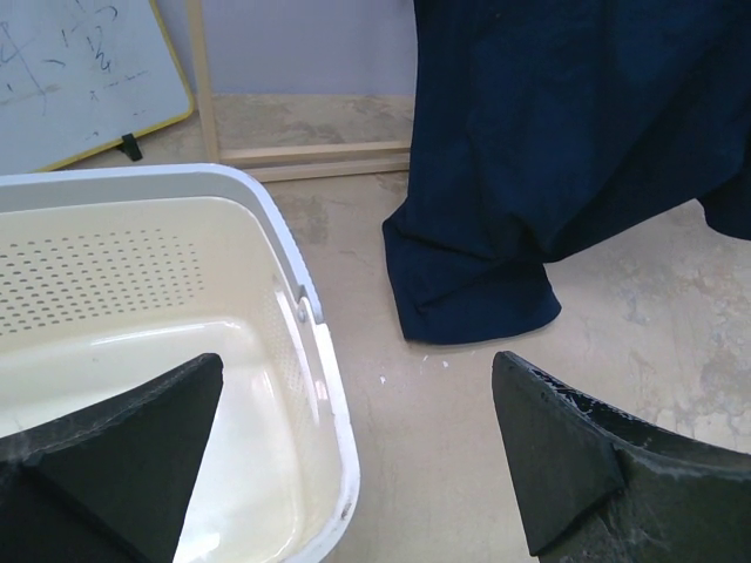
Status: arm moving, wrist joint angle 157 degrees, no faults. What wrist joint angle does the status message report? 157 degrees
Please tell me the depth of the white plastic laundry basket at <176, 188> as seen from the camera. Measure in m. 0.314 metres
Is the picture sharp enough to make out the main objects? Yes, reasonably sharp
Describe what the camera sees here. A white plastic basket with rows of small holes stands on the left, on a pale, worn-looking surface. Dark navy fabric hangs down at the upper right, and part of a whiteboard with scribbles shows in the top left corner. Two dark gripper fingers reach in from the lower left and lower right.
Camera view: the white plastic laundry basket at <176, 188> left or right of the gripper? Left
